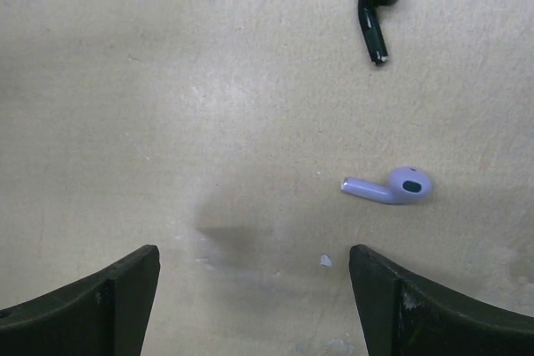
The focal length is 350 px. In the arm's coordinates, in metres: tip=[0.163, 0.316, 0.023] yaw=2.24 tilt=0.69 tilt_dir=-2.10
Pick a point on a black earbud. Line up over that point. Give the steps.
Black earbud: at (366, 13)
Going straight down, the gripper lands at: (263, 242)
Error right in the picture ≈ 0.041 m
Error up in the picture ≈ 0.092 m
Picture right, in the arm's axes = (cos(yaw), sin(yaw)) = (cos(2.24), sin(2.24)) = (-0.620, 0.784)
Picture up, in the arm's axes = (-sin(yaw), cos(yaw)) = (-0.784, -0.620)
Move = error right × picture right + error up × picture up = 0.041 × (-0.620, 0.784) + 0.092 × (-0.784, -0.620) = (-0.098, -0.025) m
New position = tip + move = (0.163, 0.316) + (-0.098, -0.025) = (0.065, 0.291) m
Length of the move = √((-0.098)² + (-0.025)²) = 0.101 m
Lined up before moving (within 0.02 m)? 0.101 ≥ 0.02, so no
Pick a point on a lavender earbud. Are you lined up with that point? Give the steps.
Lavender earbud: at (408, 183)
Going straight down, the gripper lands at: (263, 242)
Error right in the picture ≈ 0.060 m
Error up in the picture ≈ 0.031 m
Picture right, in the arm's axes = (cos(yaw), sin(yaw)) = (cos(2.24), sin(2.24)) = (-0.620, 0.784)
Picture up, in the arm's axes = (-sin(yaw), cos(yaw)) = (-0.784, -0.620)
Move = error right × picture right + error up × picture up = 0.060 × (-0.620, 0.784) + 0.031 × (-0.784, -0.620) = (-0.062, 0.028) m
New position = tip + move = (0.163, 0.316) + (-0.062, 0.028) = (0.101, 0.344) m
Length of the move = √((-0.062)² + 0.028²) = 0.068 m
Lined up (within 0.02 m)? 0.068 ≥ 0.02, so no
